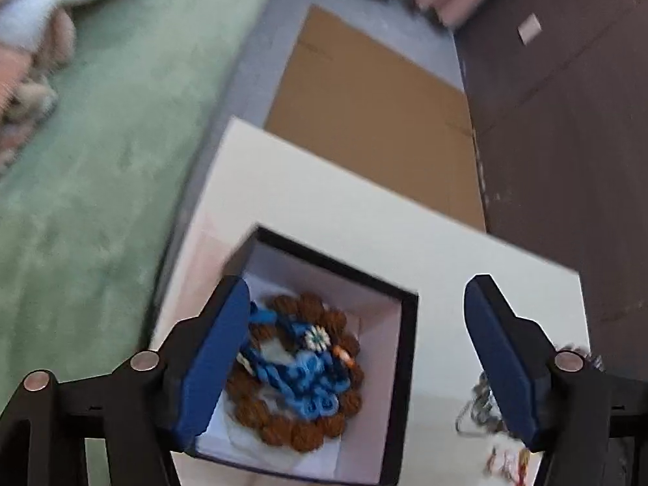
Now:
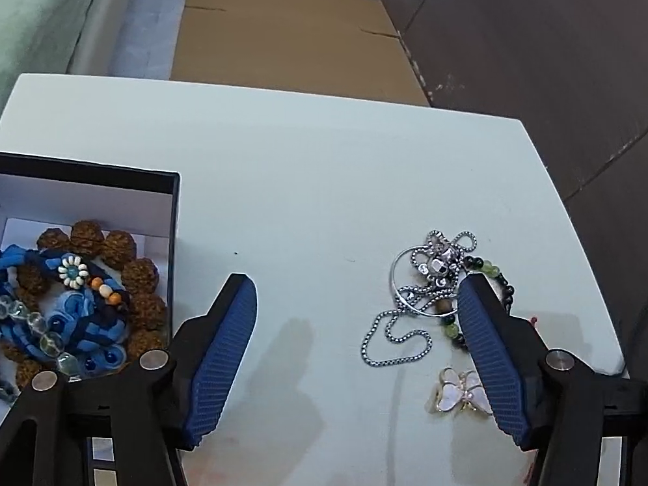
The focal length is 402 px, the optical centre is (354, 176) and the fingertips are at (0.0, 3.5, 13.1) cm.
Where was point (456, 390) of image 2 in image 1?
[500, 460]
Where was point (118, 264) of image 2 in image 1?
[334, 334]
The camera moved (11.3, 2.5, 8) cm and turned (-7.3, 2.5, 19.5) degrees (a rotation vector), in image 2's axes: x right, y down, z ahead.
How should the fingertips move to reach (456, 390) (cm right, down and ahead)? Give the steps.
In image 1: (500, 460)
Lens distortion: too large to triangulate
Depth ≈ 19.4 cm
Right of the camera ≈ 5.6 cm
Down from the camera ≈ 11.8 cm
From the fingertips = (right, down, depth) − fingertips = (5.6, 11.8, 19.4) − (0.0, 3.5, 13.1) = (5.6, 8.3, 6.3) cm
Between the fingers? no
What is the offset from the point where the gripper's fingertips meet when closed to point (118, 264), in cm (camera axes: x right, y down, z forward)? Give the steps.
In image 1: (334, 334)
Lens distortion: too large to triangulate
Depth ≈ 15.8 cm
Right of the camera ≈ -10.8 cm
Down from the camera ≈ 4.0 cm
From the fingertips = (right, down, depth) − fingertips = (-10.8, 4.0, 15.8) − (0.0, 3.5, 13.1) = (-10.8, 0.5, 2.7) cm
Between the fingers? no
